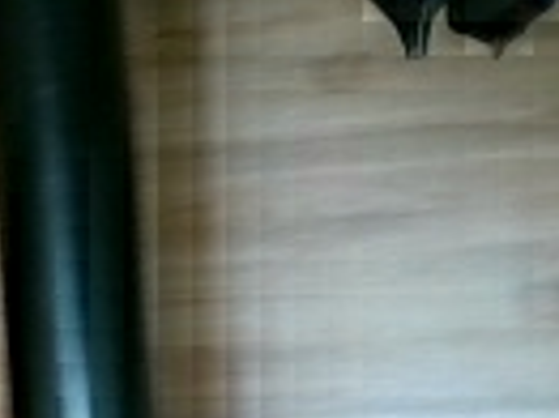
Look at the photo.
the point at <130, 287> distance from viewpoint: 18.3 centimeters
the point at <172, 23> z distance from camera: 24.2 centimeters
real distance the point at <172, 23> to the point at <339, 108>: 3.4 centimeters
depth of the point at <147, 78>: 24.2 centimeters
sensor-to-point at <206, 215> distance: 23.9 centimeters
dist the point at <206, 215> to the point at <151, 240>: 1.1 centimeters
